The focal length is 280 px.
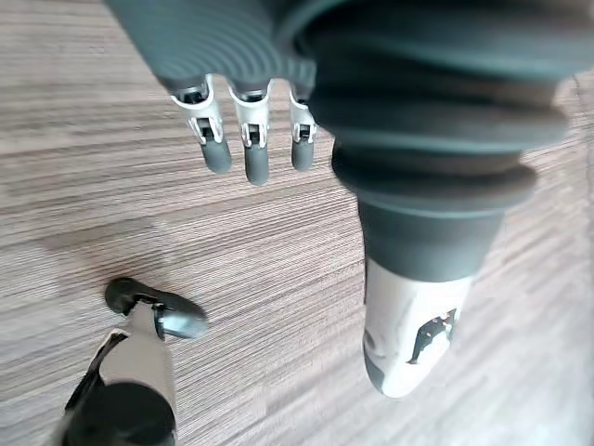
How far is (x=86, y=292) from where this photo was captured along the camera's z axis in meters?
0.464

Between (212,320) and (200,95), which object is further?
(212,320)

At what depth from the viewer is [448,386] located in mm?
1091

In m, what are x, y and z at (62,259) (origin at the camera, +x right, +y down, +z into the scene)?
(-0.378, 0.045, 0.441)

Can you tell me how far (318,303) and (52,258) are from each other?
0.530 meters

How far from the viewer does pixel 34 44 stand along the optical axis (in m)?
0.379

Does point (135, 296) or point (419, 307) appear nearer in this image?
point (419, 307)

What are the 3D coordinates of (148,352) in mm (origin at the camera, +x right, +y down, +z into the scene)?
(-187, 146, 339)

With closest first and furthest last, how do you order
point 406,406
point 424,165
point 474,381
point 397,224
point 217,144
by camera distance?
point 424,165 → point 397,224 → point 217,144 → point 406,406 → point 474,381

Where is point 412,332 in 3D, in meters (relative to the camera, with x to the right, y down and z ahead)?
(0.058, 0.054, 0.151)

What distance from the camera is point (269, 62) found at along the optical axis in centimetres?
6.5

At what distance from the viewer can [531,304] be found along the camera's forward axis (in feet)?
4.633

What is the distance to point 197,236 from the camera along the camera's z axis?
53.5 centimetres

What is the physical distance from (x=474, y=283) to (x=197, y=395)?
1.013 m

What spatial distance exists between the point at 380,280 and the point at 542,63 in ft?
0.321

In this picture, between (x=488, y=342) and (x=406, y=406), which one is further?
(x=488, y=342)

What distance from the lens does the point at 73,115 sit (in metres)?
0.417

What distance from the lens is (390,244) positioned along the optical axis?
121 mm

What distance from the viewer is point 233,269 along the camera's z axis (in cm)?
58.5

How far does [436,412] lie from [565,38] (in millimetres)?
1319

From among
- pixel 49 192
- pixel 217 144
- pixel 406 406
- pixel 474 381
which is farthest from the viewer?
pixel 474 381

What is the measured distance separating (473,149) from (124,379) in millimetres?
353

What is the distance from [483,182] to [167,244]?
1.750 ft
